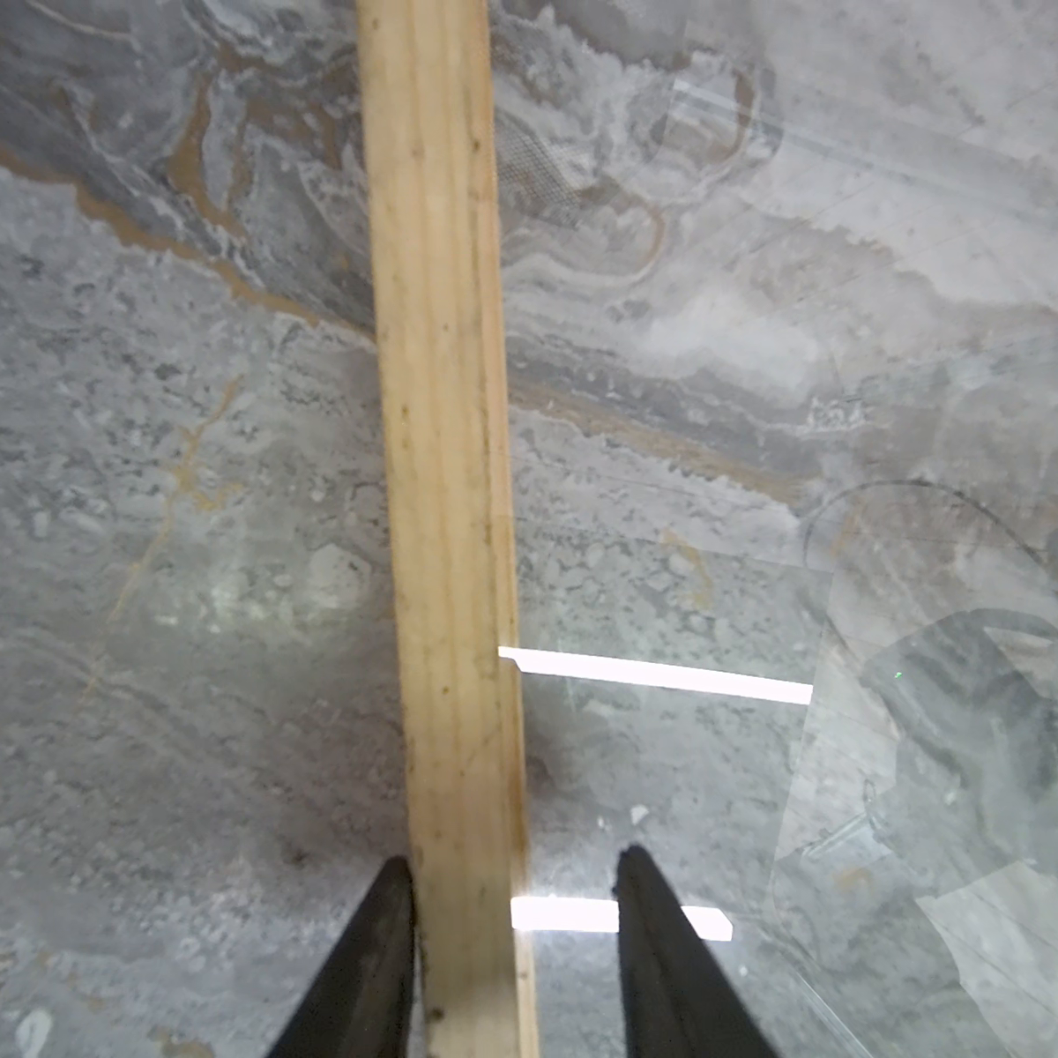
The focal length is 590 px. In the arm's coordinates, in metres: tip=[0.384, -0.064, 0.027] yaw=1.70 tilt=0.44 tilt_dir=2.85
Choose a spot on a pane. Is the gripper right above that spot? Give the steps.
Pane: pixel (511, 871)
Going straight down, the gripper lands at: (509, 890)
Gap right in the image ~ -0.001 m
Gap up in the image ~ 0.007 m
Image right, in the arm's axes = (cos(yaw), sin(yaw)) = (cos(1.70), sin(1.70)) = (-0.129, 0.992)
Image up, in the arm's axes = (-sin(yaw), cos(yaw)) = (-0.992, -0.129)
Move = gap right * image right + gap up * image up = -0.001 * (-0.129, 0.992) + 0.007 * (-0.992, -0.129) = (-0.007, -0.002) m
Target = tip + move = (0.384, -0.064) + (-0.007, -0.002) = (0.377, -0.066) m
Length of the move = sqrt((-0.007)**2 + (-0.002)**2) = 0.007 m
Lined up (within 0.02 m)? 0.007 < 0.02, so yes
